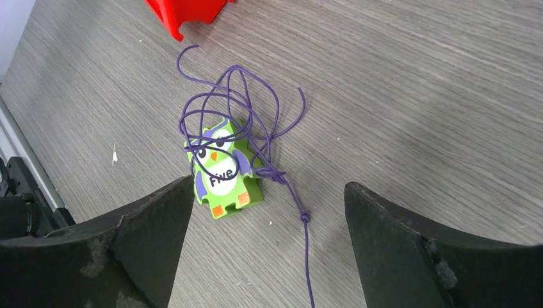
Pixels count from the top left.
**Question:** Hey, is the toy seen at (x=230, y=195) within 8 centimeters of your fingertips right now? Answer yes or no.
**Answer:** yes

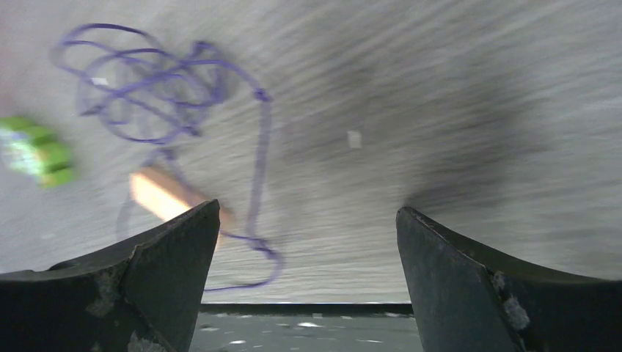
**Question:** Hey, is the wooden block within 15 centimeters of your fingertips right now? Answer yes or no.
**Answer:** yes

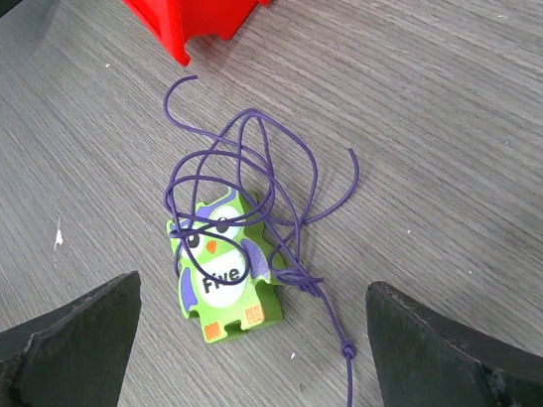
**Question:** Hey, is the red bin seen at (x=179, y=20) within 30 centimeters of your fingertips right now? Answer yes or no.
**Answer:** yes

